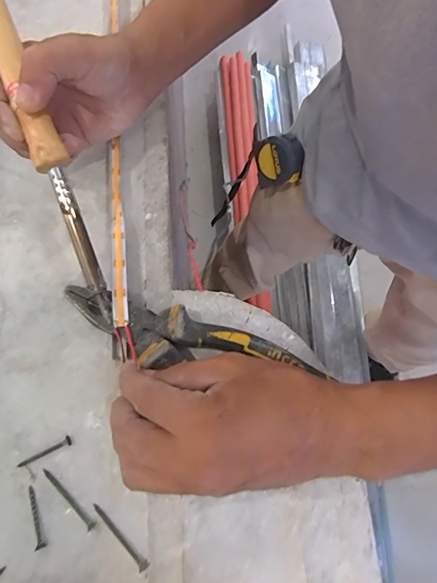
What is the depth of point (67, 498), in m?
0.25
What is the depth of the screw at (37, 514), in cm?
25.0
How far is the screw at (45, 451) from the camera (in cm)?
26.4
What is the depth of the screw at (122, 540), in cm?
24.9
